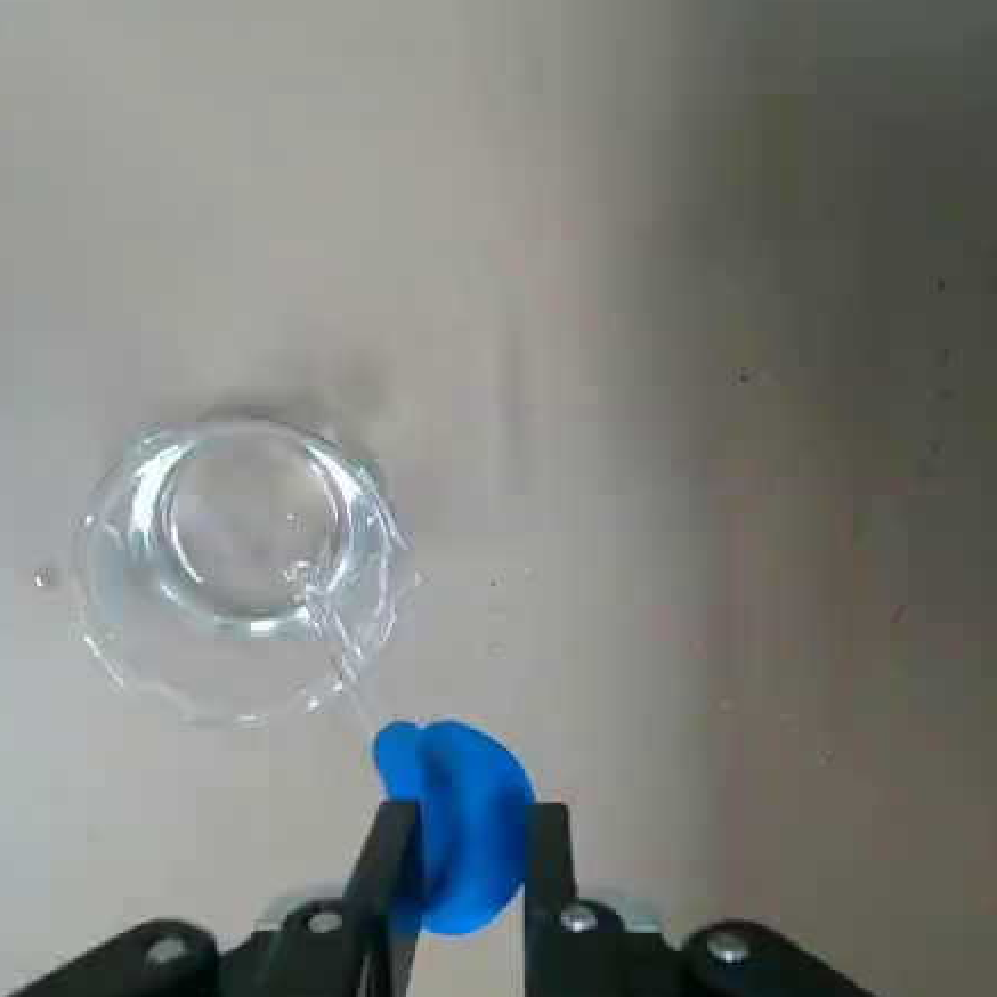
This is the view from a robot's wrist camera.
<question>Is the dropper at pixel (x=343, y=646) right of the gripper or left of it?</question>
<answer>left</answer>
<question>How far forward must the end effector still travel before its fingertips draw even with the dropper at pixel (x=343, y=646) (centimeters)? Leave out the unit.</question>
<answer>23.1</answer>
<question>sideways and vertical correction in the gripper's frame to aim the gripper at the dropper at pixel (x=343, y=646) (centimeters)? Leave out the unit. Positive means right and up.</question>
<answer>(-7.3, -2.1)</answer>
